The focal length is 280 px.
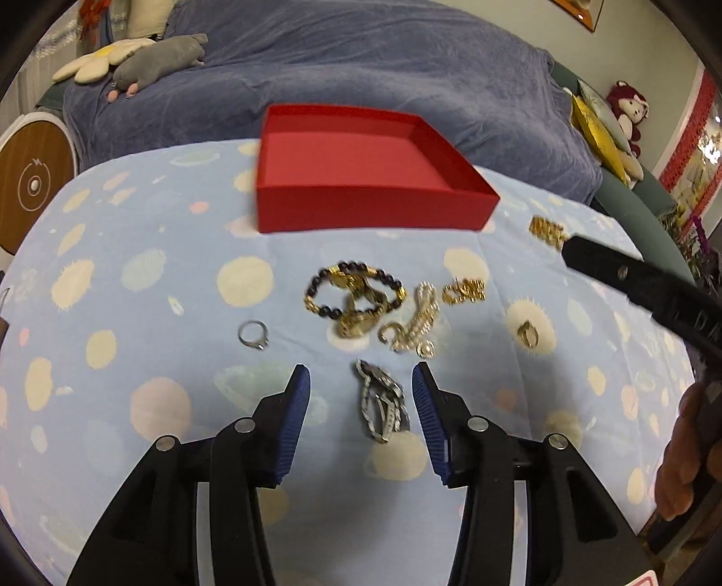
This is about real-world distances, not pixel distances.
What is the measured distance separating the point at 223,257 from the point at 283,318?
0.079 meters

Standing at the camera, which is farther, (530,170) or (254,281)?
(530,170)

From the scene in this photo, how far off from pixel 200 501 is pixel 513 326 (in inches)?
10.65

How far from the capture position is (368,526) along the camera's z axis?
0.121m

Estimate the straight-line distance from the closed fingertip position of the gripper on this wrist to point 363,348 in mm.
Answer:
57

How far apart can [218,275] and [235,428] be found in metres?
0.158

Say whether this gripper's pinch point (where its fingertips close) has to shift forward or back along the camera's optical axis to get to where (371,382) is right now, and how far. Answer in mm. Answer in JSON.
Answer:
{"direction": "forward", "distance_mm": 43}

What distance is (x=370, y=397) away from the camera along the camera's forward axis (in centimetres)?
16.8

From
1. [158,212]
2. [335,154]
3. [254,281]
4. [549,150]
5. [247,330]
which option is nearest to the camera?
[247,330]

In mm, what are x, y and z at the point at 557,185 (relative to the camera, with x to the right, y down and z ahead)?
(776, -468, 843)

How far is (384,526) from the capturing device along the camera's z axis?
0.121m

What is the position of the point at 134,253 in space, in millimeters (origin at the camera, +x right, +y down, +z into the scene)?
(-211, -46, 192)

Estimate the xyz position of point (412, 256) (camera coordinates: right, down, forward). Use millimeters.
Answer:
(44, -41, 246)

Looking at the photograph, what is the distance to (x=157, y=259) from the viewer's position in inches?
7.63

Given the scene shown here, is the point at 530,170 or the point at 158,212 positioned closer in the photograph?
the point at 158,212

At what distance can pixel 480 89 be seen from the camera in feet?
2.793

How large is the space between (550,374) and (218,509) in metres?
0.253

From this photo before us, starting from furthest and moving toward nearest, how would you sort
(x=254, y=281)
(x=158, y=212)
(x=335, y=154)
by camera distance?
1. (x=335, y=154)
2. (x=158, y=212)
3. (x=254, y=281)

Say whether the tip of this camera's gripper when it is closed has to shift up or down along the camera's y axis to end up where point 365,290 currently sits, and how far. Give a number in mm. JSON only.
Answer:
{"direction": "up", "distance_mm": 44}

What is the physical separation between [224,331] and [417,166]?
324mm

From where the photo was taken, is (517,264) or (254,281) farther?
(517,264)

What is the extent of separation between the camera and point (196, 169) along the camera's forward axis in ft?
0.905

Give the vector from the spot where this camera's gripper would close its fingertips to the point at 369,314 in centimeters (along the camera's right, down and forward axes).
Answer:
(0.5, -2.7, 5.6)

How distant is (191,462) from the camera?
61mm

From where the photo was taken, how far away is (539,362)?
0.206 m

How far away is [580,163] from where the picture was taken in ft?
2.648

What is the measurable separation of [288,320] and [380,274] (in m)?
0.079
